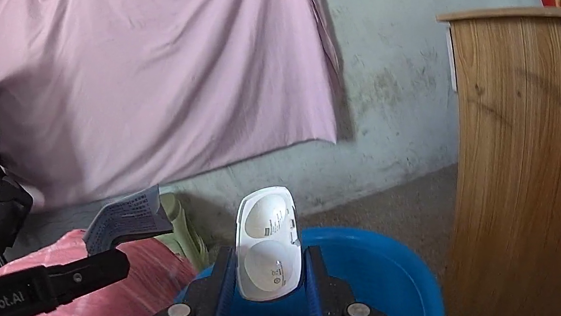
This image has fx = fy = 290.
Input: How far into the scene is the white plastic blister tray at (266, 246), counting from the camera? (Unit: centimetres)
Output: 11.9 centimetres
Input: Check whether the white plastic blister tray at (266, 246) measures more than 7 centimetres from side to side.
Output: no
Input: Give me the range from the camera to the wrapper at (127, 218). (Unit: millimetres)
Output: 167 millimetres
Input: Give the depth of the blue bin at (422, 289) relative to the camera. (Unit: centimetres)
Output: 21.4 centimetres
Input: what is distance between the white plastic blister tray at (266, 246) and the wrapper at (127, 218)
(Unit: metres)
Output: 0.099 metres
